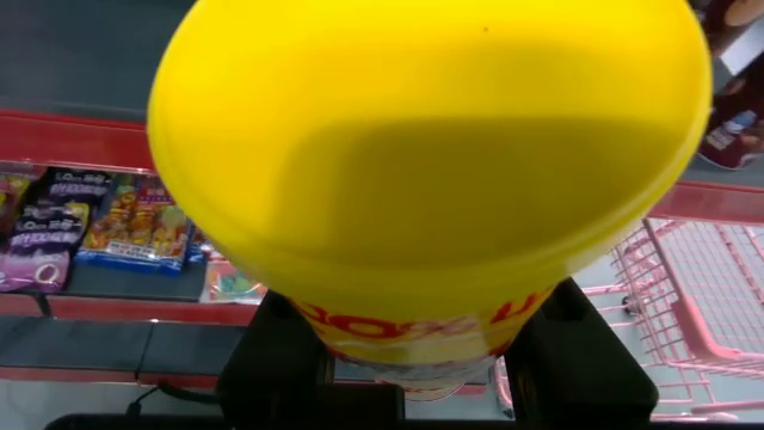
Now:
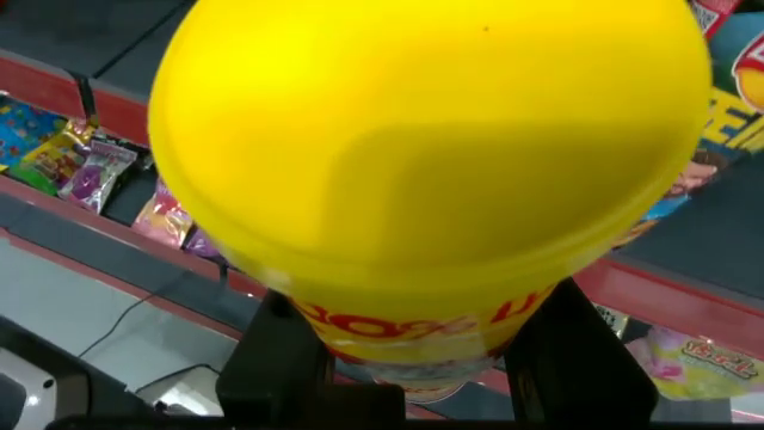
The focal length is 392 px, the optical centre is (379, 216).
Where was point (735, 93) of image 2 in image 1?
out of view
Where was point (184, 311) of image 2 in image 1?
[27, 370]
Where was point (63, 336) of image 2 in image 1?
out of view
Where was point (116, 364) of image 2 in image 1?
out of view
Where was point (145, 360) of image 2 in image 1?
out of view
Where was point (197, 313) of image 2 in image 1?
[46, 367]
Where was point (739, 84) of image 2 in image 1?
out of view
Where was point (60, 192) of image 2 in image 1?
out of view
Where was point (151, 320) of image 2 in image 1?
out of view
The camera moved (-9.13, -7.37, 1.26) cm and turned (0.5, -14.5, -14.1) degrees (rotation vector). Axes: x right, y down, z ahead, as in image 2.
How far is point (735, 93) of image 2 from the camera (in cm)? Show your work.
Same point in image 1: out of view, so can't triangulate
Depth by eye ≈ 17.2 cm
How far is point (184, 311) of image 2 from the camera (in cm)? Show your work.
Same point in image 1: (27, 370)
Lens distortion: small
Without the rotation = (27, 370) rotated by (-0.5, 14.5, 14.1) degrees = (153, 283)
Shift in x = 153 - 184 = -31 px
Pixels from centre = 153 - 379 = -226 px
Depth = (focal length · move right - pixels from centre · move ahead) / shift = (392 · (-9.13) - (-226) · 1.26) / (-31) = (-3578.96 - (-284.76)) / (-31) = -3294.2 / (-31) = 106.3 cm
